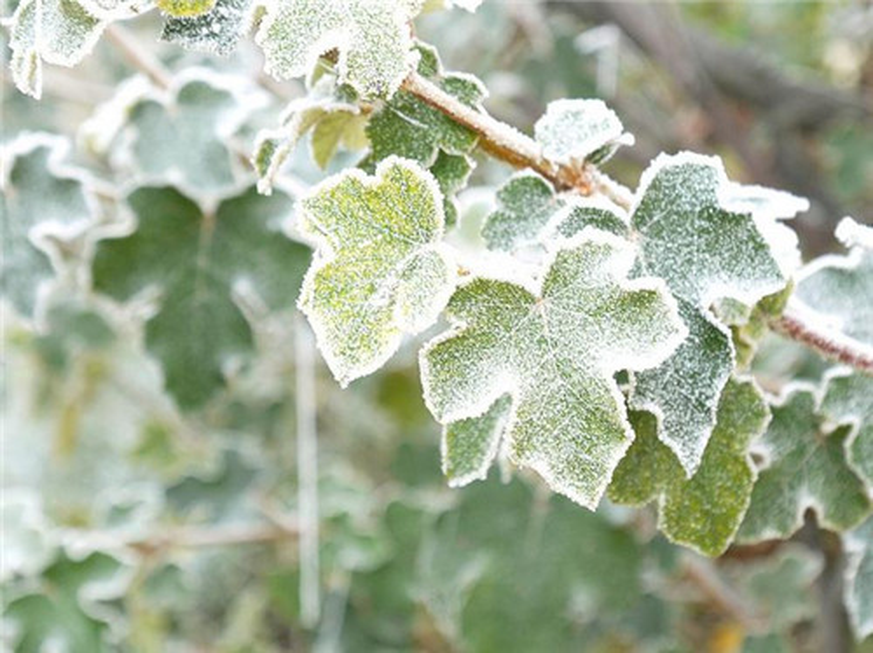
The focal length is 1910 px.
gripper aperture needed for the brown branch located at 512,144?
0.6 centimeters.
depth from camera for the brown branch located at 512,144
33.7 centimeters.
